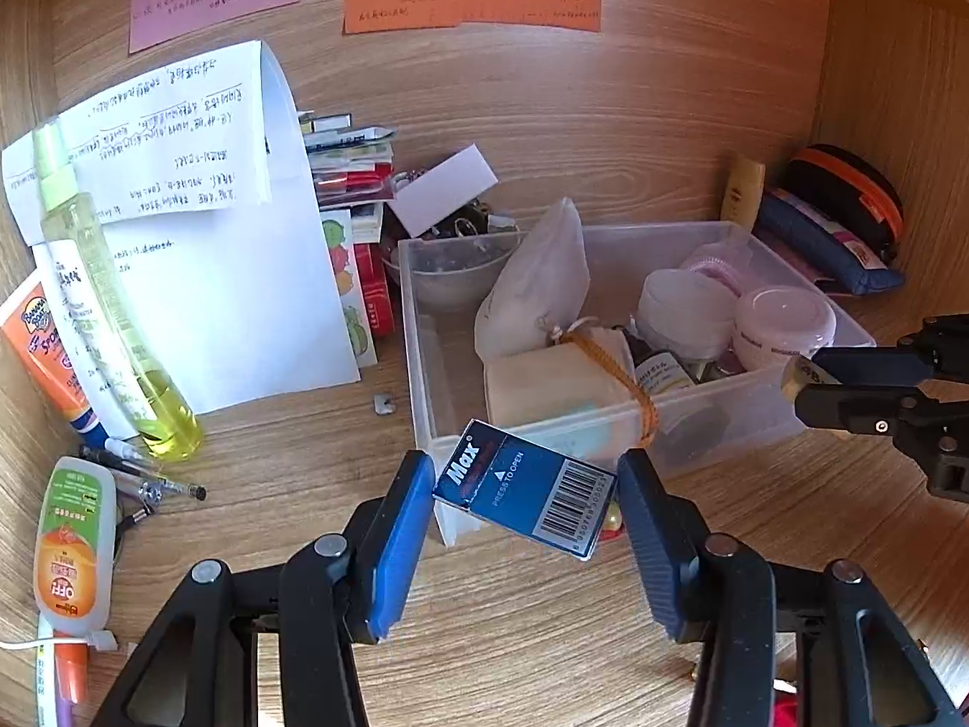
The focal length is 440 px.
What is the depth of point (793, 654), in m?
0.140
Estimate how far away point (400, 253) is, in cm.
24.8
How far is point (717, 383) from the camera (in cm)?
17.4
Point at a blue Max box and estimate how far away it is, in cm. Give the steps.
Position in the image: (523, 498)
Endpoints: (449, 458), (604, 519)
Apparent span = √((604 - 449)² + (519 - 458)²) = 167 px
Physical span ≈ 4.6 cm
Depth = focal length × physical span / apparent span = 440 × 4.6 / 167 = 12.1 cm
